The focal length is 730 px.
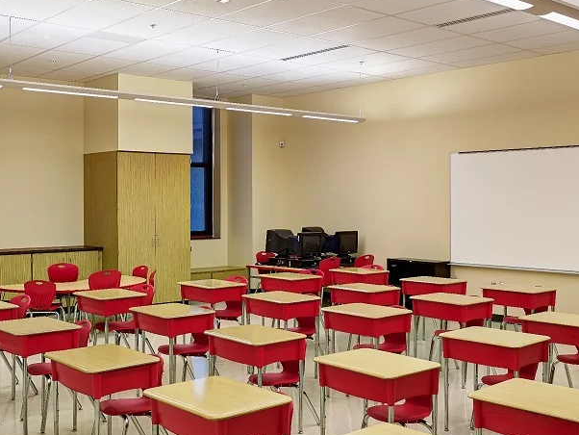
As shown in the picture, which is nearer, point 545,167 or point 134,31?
point 134,31

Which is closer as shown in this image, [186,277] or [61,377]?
[61,377]

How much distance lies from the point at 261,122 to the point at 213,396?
1021 cm

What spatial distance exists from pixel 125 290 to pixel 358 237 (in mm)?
5483

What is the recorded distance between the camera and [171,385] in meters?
4.15

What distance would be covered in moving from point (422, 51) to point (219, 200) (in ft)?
18.6

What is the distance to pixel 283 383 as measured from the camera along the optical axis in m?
5.58

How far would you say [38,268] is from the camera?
36.8 feet

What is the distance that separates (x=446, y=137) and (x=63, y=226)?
21.3 ft

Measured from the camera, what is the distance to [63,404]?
6.47m

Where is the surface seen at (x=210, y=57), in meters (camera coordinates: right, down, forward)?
(-1.09, -2.21, 10.06)

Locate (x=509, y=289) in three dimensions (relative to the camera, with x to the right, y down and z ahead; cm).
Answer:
(254, 83, 836)

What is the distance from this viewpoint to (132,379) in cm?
468

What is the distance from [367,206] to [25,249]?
5647mm

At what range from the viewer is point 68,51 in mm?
9692

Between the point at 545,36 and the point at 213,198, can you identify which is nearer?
the point at 545,36

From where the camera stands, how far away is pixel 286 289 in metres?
8.93

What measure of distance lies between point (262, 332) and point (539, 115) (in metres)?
6.33

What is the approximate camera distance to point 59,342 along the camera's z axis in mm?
5784

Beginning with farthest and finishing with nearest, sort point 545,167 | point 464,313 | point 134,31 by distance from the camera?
point 545,167
point 134,31
point 464,313

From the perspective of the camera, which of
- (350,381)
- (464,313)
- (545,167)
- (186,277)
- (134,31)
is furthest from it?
(186,277)

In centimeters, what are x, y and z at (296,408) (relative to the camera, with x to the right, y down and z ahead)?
(7, 166, 636)

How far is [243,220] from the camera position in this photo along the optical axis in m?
13.9
